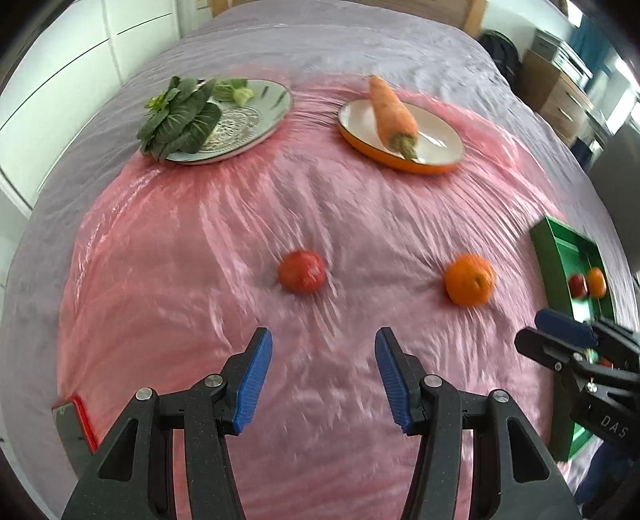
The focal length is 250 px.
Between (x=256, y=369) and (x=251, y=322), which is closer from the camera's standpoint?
(x=256, y=369)

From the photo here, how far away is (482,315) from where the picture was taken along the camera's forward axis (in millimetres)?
181

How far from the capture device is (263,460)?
12.5 centimetres

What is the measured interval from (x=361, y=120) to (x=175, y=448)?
1.297 feet

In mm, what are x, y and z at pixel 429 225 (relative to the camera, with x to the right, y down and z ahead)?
(100, -41, 211)

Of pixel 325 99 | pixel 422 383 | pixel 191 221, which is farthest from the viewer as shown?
pixel 325 99

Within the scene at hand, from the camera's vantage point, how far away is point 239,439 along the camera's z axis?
0.425 feet

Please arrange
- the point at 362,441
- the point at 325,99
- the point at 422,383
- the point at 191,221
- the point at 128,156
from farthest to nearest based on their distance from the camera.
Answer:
1. the point at 325,99
2. the point at 128,156
3. the point at 191,221
4. the point at 362,441
5. the point at 422,383

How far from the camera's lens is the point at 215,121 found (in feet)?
0.68

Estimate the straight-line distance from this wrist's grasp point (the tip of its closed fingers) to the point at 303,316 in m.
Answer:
0.05

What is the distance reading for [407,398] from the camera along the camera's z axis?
7.1 centimetres

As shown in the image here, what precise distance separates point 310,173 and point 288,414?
207 millimetres

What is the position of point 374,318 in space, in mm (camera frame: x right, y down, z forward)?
(39, 35, 176)

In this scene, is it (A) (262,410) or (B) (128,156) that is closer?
(A) (262,410)

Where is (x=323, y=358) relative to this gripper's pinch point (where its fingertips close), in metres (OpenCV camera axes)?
(0.002, 0.027, 0.033)

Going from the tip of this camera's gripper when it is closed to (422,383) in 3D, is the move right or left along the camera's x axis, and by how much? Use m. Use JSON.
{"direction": "right", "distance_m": 0.036}

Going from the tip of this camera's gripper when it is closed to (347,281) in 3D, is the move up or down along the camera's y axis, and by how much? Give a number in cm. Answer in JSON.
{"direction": "up", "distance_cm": 2.6}

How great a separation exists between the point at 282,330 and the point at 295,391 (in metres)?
0.04

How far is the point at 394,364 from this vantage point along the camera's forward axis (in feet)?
0.29

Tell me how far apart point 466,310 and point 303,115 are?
304 millimetres

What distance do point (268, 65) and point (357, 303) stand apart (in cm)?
45.0

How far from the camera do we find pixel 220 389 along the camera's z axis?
73 mm

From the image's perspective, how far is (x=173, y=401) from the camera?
67 mm

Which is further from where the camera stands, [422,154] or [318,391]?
[422,154]

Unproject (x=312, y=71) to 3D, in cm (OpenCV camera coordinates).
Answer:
(-1.5, -34.2, 32.1)

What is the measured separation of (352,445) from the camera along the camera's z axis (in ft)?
0.45

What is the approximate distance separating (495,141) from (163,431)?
1.546ft
